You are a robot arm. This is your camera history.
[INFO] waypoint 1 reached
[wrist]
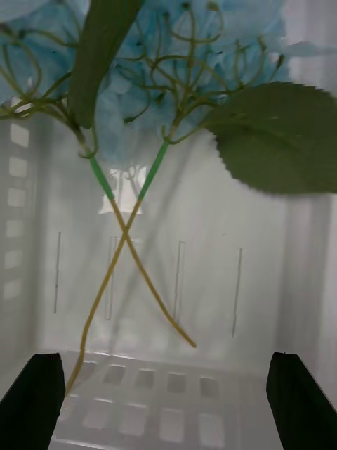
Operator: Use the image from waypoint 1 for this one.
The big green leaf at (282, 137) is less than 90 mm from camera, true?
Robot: No.
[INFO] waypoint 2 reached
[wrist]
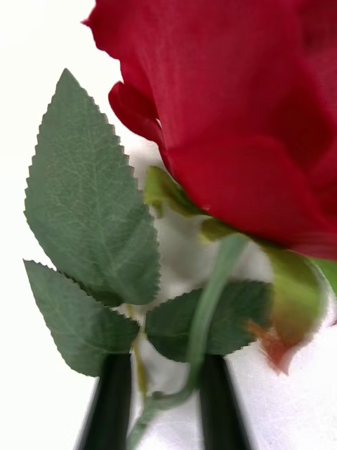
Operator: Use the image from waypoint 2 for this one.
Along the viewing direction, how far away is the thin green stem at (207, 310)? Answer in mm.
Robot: Approximately 101 mm.
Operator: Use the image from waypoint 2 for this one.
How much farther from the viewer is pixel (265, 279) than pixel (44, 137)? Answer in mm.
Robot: Approximately 27 mm.
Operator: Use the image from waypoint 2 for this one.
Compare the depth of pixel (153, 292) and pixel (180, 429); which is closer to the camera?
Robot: Pixel (153, 292).
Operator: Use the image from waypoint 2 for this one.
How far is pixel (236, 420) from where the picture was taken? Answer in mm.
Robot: Approximately 72 mm.
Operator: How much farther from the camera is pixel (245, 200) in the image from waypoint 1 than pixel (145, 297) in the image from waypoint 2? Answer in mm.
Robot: 140 mm.
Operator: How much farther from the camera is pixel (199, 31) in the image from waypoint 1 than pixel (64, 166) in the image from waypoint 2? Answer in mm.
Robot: 95 mm.
